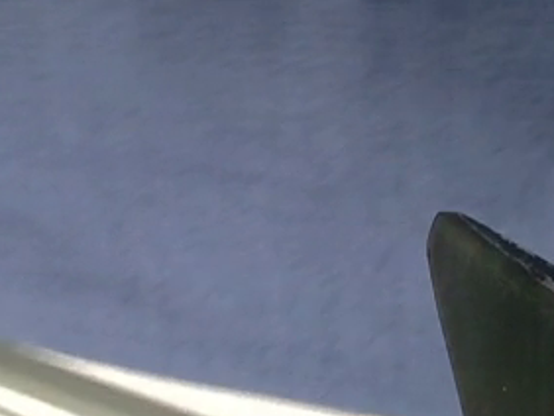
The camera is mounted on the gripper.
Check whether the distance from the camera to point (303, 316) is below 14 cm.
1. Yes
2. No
2.
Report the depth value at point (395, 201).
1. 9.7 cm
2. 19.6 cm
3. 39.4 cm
2.
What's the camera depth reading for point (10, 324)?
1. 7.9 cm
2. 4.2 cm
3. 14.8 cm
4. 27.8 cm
4.
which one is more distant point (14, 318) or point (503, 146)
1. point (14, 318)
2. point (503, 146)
1.
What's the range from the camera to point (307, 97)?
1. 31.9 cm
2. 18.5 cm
2.
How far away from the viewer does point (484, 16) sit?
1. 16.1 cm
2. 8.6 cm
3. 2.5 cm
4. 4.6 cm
1.
